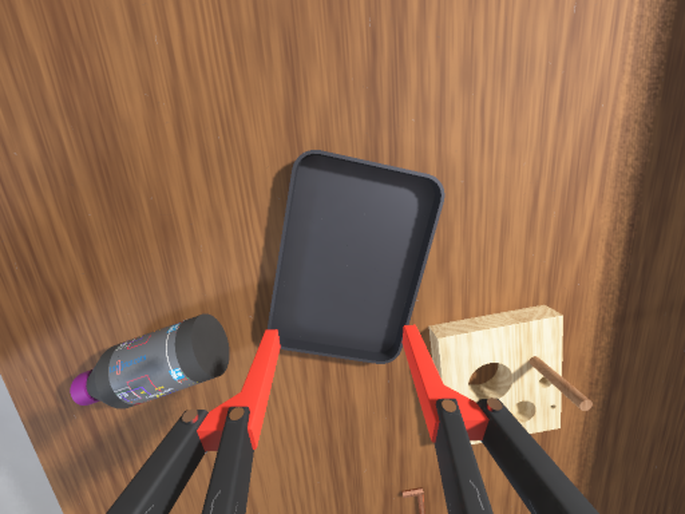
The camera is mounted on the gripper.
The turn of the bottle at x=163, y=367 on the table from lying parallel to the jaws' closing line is 18°.
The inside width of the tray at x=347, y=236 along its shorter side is 0.127 m.
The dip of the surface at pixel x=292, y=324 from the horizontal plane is 0°.
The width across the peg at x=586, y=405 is 0.011 m.
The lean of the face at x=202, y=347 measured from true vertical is 0°.
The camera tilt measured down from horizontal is 75°.
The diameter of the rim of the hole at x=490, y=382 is 0.046 m.
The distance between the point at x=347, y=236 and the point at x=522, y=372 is 0.226 m.
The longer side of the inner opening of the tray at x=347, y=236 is 0.181 m.
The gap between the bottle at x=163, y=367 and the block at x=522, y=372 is 0.203 m.
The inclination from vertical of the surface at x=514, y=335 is 90°.
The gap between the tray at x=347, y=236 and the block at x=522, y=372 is 0.029 m.
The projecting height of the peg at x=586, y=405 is 0.060 m.
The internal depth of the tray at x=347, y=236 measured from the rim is 0.016 m.
